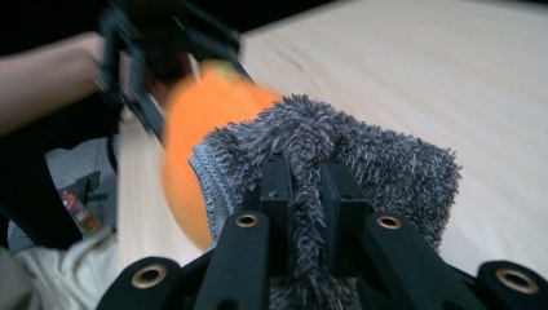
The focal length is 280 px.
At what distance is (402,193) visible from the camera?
9.6cm

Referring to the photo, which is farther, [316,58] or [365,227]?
[316,58]

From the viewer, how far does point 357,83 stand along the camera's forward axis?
1.154ft

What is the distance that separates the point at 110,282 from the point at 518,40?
0.573 meters

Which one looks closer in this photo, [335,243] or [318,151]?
[335,243]

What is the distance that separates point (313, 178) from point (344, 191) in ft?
0.061

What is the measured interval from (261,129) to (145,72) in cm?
15.8

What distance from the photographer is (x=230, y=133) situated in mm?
96

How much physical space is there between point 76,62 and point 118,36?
0.357 ft

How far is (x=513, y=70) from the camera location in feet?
1.024

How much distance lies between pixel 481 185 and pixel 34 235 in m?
0.539

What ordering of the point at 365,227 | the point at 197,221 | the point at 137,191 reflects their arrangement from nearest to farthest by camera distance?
1. the point at 365,227
2. the point at 197,221
3. the point at 137,191

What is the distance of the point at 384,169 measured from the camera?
0.316ft

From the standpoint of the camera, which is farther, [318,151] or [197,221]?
[197,221]

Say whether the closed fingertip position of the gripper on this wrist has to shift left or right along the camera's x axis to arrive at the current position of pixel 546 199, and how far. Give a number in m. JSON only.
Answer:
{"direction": "right", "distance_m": 0.182}

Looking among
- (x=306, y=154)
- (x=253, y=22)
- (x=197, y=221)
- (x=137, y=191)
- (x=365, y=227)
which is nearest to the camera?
(x=365, y=227)

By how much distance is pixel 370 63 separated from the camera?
0.382m

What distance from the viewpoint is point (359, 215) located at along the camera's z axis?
0.232 ft

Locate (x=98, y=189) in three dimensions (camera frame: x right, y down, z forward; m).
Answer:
(-0.864, 0.170, 1.381)

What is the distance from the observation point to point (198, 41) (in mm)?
227

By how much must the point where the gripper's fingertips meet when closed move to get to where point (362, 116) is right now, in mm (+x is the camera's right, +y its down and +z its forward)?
(86, -47, 189)

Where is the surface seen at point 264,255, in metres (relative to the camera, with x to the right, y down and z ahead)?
(-0.002, 0.020, 0.055)

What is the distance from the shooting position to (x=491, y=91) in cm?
29.3

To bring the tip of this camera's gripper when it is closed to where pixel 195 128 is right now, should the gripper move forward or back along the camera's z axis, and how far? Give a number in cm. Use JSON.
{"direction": "forward", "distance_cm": 2.6}

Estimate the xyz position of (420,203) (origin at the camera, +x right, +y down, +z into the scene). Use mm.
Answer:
(51, 17, 96)

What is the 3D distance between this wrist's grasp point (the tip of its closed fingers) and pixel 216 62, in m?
0.154
